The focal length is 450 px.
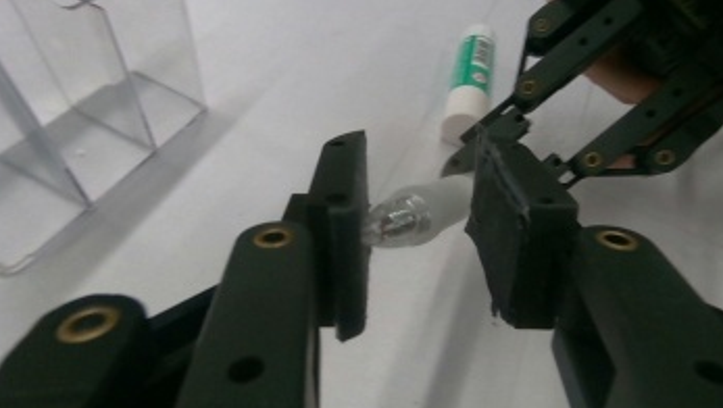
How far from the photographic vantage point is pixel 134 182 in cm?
22.9

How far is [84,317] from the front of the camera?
2.57 inches

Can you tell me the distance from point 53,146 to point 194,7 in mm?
178

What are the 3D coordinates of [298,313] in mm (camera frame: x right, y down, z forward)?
(-9, 15, 64)

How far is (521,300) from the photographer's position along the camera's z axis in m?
0.088

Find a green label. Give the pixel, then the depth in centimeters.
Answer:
(469, 73), 26.8 centimeters

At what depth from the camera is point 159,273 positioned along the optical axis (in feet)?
0.660

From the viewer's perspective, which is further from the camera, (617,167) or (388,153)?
(388,153)

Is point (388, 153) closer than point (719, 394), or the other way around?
point (719, 394)

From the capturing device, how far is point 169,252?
0.681 ft

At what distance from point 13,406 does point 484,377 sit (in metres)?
0.170

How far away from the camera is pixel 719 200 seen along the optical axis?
262 mm

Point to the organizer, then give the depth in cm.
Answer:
(55, 121), 17.9 cm

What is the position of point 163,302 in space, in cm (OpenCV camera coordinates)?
(-8.2, 4.2, 19.3)

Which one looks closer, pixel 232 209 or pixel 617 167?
pixel 617 167

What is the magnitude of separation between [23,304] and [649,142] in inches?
9.66

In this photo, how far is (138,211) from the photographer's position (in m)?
0.219

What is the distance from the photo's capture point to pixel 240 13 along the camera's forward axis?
322mm

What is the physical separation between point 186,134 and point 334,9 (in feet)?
0.517
